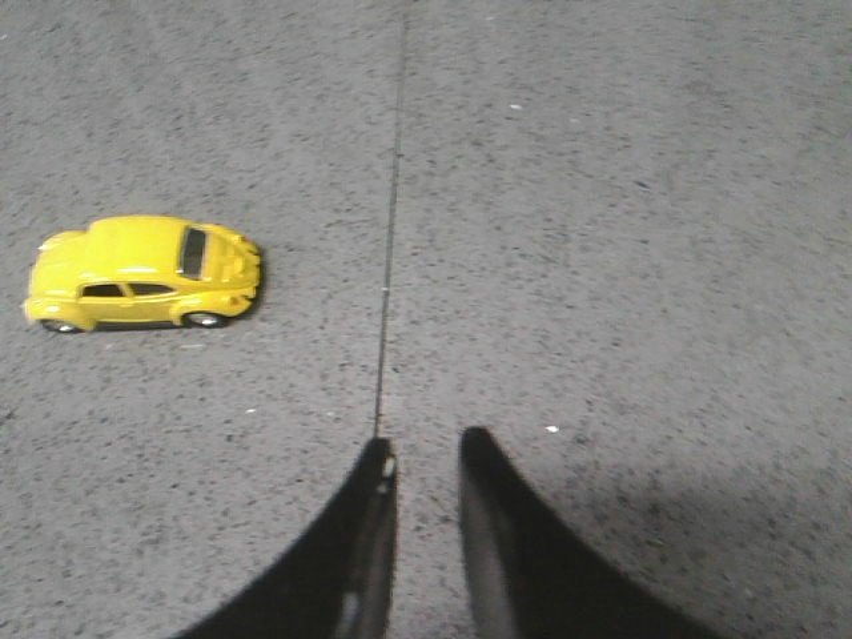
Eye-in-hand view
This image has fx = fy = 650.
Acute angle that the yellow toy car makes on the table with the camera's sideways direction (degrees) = 5
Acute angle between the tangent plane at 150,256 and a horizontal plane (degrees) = 9
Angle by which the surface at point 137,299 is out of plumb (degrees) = 18
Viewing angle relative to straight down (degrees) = 28
